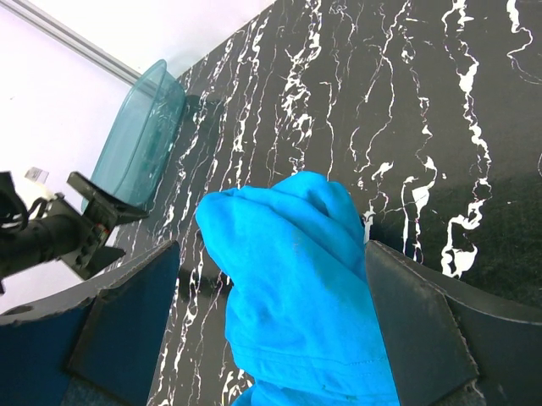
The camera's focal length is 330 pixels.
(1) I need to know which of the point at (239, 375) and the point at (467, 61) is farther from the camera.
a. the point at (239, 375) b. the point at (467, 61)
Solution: a. the point at (239, 375)
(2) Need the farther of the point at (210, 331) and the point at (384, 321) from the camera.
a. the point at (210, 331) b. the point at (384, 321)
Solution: a. the point at (210, 331)
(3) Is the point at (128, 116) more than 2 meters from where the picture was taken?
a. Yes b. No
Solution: b. No
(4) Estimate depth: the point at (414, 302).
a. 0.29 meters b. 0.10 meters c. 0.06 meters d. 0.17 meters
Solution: b. 0.10 meters
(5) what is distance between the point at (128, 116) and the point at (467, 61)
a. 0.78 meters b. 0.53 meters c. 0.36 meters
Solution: a. 0.78 meters
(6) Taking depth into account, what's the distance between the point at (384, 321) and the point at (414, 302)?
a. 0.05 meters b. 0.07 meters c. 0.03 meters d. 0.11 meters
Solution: c. 0.03 meters
